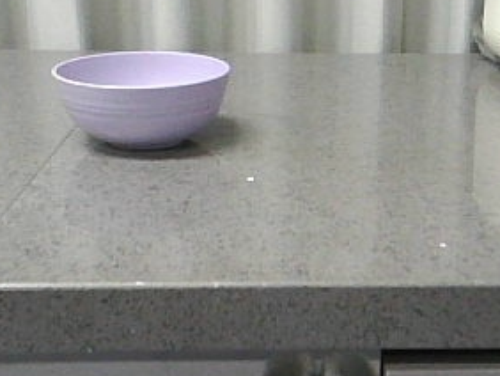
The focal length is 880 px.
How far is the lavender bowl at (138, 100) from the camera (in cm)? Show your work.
Actual span ≈ 11.6 cm
Endpoints: (62, 100), (222, 100)
Span in the image = 222 - 62 = 160 px
Distance from the camera = focal length × actual span / span in the image = 880 × 11.6 / 160 = 63.8 cm
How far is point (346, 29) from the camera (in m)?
1.08
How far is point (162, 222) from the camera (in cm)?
53.3
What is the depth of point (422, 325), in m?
0.47
